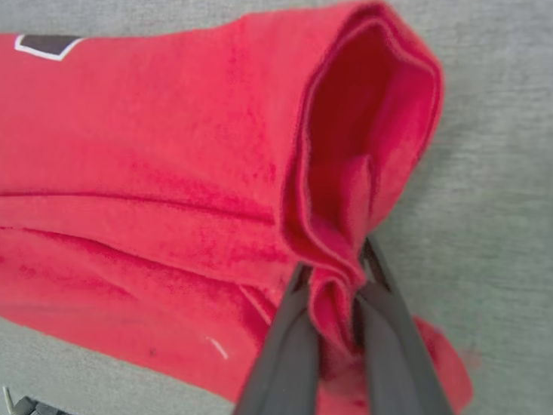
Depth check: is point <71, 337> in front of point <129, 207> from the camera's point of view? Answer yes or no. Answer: no
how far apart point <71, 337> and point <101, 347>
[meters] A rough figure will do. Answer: 0.02 m
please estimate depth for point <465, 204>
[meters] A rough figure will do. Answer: 0.11 m
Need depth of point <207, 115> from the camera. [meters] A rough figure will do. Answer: 0.13 m
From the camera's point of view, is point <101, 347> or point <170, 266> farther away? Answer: point <101, 347>
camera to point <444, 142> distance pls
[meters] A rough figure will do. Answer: 0.11 m
